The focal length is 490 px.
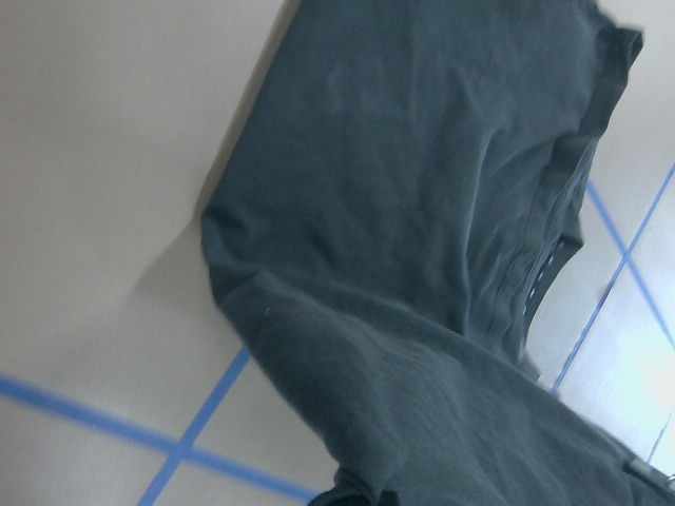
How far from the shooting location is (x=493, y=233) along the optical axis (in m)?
0.437

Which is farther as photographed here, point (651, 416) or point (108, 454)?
point (651, 416)

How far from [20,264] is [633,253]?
2.104ft

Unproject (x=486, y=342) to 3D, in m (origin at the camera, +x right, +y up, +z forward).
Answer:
(0.140, -0.081, 0.462)

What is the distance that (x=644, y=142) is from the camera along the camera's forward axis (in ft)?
1.856

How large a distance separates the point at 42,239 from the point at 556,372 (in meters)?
0.535

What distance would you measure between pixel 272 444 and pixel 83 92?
25.8cm

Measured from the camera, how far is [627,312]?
2.090 ft

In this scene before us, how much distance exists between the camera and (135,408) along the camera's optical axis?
293 mm

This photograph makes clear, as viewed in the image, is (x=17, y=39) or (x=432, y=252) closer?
(x=17, y=39)

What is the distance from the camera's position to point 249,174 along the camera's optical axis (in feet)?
0.969

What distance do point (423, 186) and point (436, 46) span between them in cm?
10.1

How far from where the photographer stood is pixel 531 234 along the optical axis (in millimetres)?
463

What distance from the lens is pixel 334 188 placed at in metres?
0.331

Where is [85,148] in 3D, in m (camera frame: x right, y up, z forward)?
(-0.127, 0.055, 0.248)

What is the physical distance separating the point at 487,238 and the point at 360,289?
145 mm

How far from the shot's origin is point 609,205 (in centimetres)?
55.1

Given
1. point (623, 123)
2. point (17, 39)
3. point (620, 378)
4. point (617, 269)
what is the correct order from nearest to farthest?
point (17, 39)
point (623, 123)
point (617, 269)
point (620, 378)

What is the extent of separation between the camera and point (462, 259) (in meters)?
0.405

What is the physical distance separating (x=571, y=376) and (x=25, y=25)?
0.614 m

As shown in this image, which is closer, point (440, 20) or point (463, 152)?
point (440, 20)

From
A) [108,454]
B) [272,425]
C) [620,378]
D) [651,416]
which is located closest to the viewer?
[108,454]

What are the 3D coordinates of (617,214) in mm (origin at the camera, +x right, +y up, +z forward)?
(323, 48, 567)
